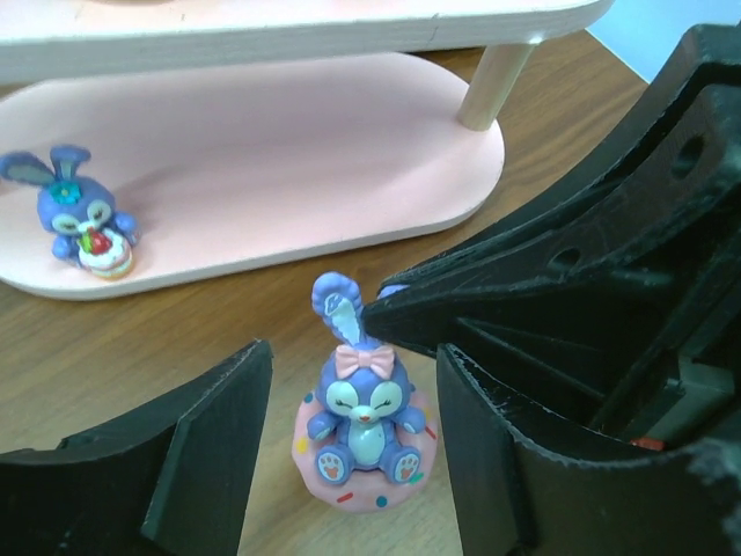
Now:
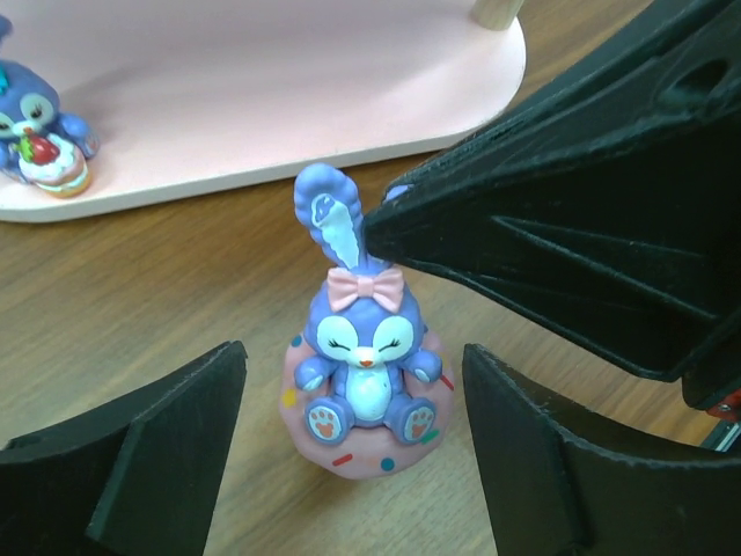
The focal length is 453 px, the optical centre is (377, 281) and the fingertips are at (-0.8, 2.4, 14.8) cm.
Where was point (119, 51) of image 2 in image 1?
[161, 154]
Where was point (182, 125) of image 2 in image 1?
[211, 216]
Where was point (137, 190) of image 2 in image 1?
[171, 273]
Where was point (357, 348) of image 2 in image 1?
[358, 406]
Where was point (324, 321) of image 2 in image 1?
[332, 385]
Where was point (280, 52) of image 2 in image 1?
[294, 153]
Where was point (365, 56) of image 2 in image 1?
[366, 154]
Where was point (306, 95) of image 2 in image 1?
[315, 189]
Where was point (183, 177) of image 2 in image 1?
[210, 261]
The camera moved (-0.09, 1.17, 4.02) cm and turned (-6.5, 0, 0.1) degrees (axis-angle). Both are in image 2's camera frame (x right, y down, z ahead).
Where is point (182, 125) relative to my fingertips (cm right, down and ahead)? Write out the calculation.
In image 1: (211, 216)
Lens distortion: small
Without the rotation = (211, 216) rotated by (6.5, 0, -0.1) degrees = (207, 163)
Shift in y = 163 - 125 = 38 px
Pixels from centre = 163 - 281 = -118 px
Depth = (focal length · move down - pixels from centre · move ahead) / shift = (453 · 1.17 - (-118) · 4.02) / 38 = (530.01 - (-474.36)) / 38 = 1004.37 / 38 = 26.4 cm
Right of the camera ≈ -11.5 cm
Down from the camera ≈ -9.2 cm
From the fingertips = (right, down, depth) - fingertips = (-11.5, -9.2, 26.4) - (-0.8, 2.4, 14.8) = (-10.7, -11.6, 11.6) cm
Between the fingers? no
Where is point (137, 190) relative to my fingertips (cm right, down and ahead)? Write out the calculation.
In image 1: (171, 273)
Lens distortion: small
Without the rotation = (171, 273) rotated by (6.5, 0, -0.1) degrees = (169, 222)
Shift in x = 169 - 137 = 32 px
Pixels from centre = 169 - 377 = -208 px
Depth = (focal length · move right - pixels from centre · move ahead) / shift = (453 · (-0.09) - (-208) · 4.02) / 32 = (-40.77 - (-836.16)) / 32 = 795.39 / 32 = 24.9 cm
Right of the camera ≈ -13.4 cm
Down from the camera ≈ -5.0 cm
From the fingertips = (right, down, depth) - fingertips = (-13.4, -5.0, 24.9) - (-0.8, 2.4, 14.8) = (-12.6, -7.4, 10.1) cm
Between the fingers? no
